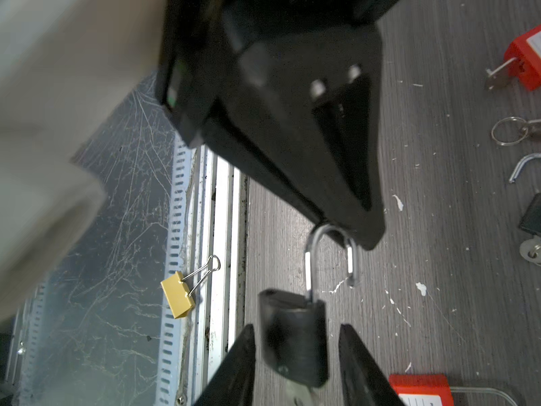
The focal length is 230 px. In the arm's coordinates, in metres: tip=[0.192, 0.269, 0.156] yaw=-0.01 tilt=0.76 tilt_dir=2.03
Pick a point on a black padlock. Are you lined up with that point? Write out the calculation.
Black padlock: at (292, 337)
Going straight down, the gripper lands at: (296, 334)
Offset right in the picture ≈ 0.003 m
Offset up in the picture ≈ 0.002 m
Picture right, in the arm's axes = (cos(yaw), sin(yaw)) = (cos(-0.01), sin(-0.01)) = (1.000, -0.010)
Picture up, in the arm's axes = (-sin(yaw), cos(yaw)) = (0.010, 1.000)
Move = offset right × picture right + offset up × picture up = 0.003 × (1.000, -0.010) + 0.002 × (0.010, 1.000) = (0.003, 0.002) m
Goal = tip + move = (0.192, 0.269) + (0.003, 0.002) = (0.195, 0.271) m
Distance to move = √(0.003² + 0.002²) = 0.004 m
Lined up (within 0.02 m)? 0.004 < 0.02, so yes
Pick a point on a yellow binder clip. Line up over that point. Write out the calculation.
Yellow binder clip: at (178, 295)
Going straight down, the gripper lands at: (296, 334)
Offset right in the picture ≈ -0.220 m
Offset up in the picture ≈ -0.018 m, ignoring height (the point only appears above the landing spot because of the viewpoint)
Picture right, in the arm's axes = (cos(yaw), sin(yaw)) = (cos(-0.01), sin(-0.01)) = (1.000, -0.010)
Picture up, in the arm's axes = (-sin(yaw), cos(yaw)) = (0.010, 1.000)
Move = offset right × picture right + offset up × picture up = -0.220 × (1.000, -0.010) + (-0.018) × (0.010, 1.000) = (-0.220, -0.016) m
Goal = tip + move = (0.192, 0.269) + (-0.220, -0.016) = (-0.028, 0.253) m
Distance to move = √((-0.220)² + (-0.016)²) = 0.221 m
Lined up before moving (within 0.02 m)? 0.221 ≥ 0.02, so no
